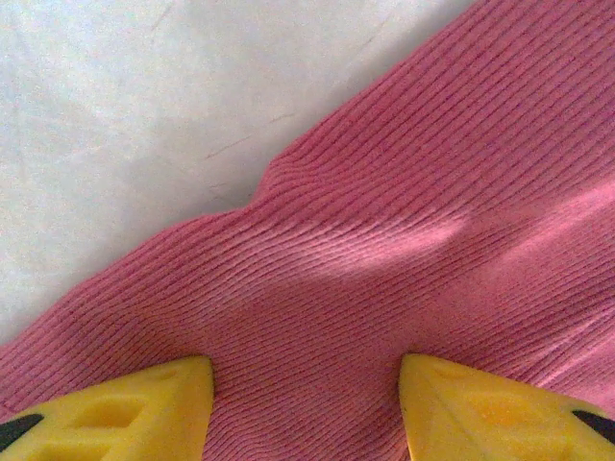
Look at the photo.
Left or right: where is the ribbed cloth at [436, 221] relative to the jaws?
right
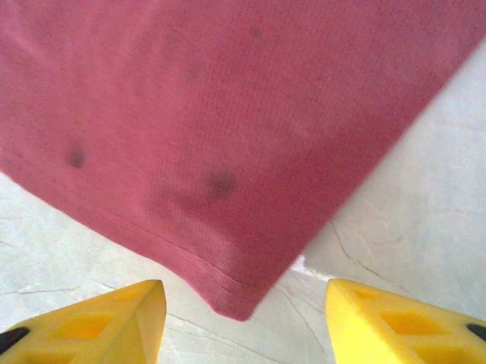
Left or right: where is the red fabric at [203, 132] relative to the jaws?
left
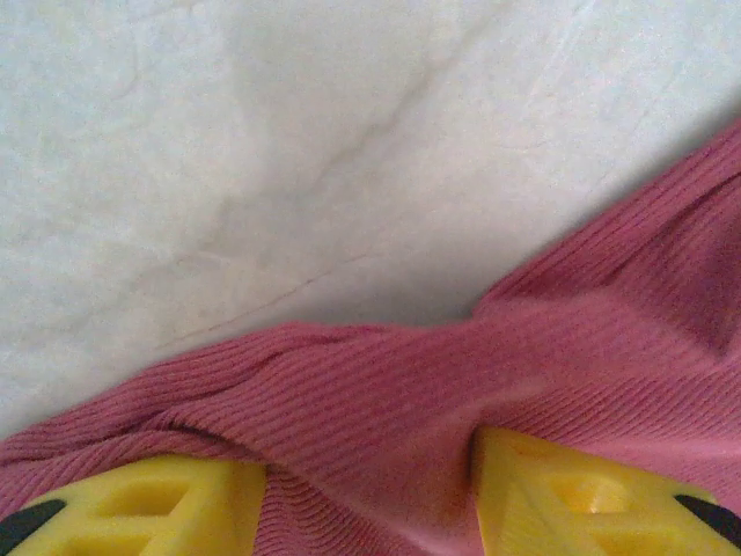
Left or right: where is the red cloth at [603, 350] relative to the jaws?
right
